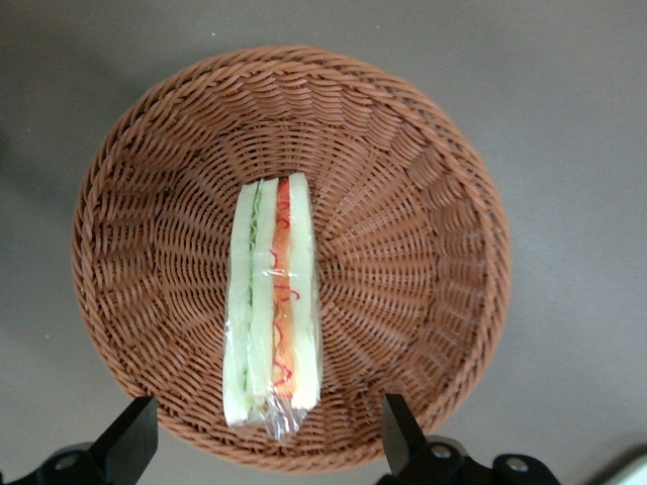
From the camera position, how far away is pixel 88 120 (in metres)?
0.296

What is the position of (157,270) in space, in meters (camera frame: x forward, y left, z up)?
(0.308, 0.133, -0.018)

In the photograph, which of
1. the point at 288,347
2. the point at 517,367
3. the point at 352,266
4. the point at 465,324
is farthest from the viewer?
the point at 517,367

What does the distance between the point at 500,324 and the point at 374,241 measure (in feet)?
0.330

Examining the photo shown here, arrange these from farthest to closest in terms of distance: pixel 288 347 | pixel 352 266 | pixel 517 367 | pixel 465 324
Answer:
pixel 517 367 > pixel 352 266 > pixel 465 324 > pixel 288 347

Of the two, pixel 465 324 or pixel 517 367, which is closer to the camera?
pixel 465 324

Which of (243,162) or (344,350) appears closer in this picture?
(243,162)

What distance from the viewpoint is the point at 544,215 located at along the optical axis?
29.2 cm

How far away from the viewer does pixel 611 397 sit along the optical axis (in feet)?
1.052

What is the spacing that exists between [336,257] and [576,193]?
183mm

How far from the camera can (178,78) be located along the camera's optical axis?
234mm

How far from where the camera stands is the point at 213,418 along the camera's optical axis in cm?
30.2

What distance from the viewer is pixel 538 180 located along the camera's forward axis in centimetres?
28.7

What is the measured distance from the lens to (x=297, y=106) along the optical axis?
264mm

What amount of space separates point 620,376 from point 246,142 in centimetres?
34.8

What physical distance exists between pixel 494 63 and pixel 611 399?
28.4 cm

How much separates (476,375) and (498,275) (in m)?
0.070

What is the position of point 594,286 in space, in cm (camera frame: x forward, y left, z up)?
(30.1, -20.8, -3.0)

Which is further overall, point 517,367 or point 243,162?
point 517,367

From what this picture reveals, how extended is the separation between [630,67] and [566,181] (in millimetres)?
83

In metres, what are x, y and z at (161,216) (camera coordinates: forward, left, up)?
(0.298, 0.126, 0.024)

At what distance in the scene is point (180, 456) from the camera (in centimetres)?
35.9

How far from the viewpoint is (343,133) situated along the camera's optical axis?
279mm
